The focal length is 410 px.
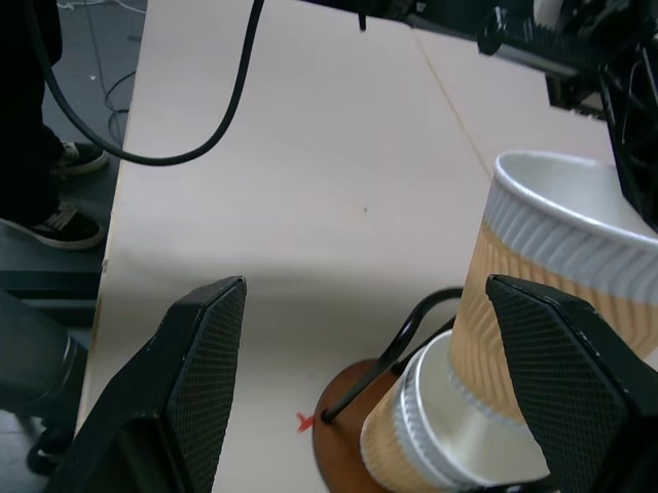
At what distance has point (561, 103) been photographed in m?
0.15

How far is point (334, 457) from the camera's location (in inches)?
9.95

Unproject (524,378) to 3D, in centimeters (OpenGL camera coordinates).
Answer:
(4.3, -2.8, -8.6)

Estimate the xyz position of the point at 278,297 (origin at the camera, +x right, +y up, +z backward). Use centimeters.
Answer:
(-3.6, -3.9, -31.5)

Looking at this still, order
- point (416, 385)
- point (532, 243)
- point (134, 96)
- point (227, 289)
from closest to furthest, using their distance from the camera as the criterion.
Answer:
1. point (227, 289)
2. point (532, 243)
3. point (416, 385)
4. point (134, 96)

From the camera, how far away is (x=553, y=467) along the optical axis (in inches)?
2.94

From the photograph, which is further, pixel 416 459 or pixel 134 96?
pixel 134 96

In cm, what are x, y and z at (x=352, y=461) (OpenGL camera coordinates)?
(1.8, -13.6, -25.3)

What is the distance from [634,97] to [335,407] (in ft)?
0.68

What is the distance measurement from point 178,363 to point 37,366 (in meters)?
0.47

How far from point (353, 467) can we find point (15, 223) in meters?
1.16

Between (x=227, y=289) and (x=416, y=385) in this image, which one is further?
(x=416, y=385)

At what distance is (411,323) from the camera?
0.18 metres

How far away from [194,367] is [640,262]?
11.3 cm

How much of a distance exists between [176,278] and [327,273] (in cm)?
12.0

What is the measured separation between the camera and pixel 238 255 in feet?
1.08

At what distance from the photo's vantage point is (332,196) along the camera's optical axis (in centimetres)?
39.5

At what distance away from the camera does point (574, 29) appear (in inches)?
5.37

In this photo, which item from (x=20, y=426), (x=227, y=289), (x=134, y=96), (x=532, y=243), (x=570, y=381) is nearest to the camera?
(x=570, y=381)

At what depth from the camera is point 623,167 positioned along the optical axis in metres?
0.12

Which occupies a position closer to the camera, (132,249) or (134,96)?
(132,249)

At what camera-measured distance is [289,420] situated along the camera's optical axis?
0.875ft

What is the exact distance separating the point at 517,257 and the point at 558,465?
0.217 feet
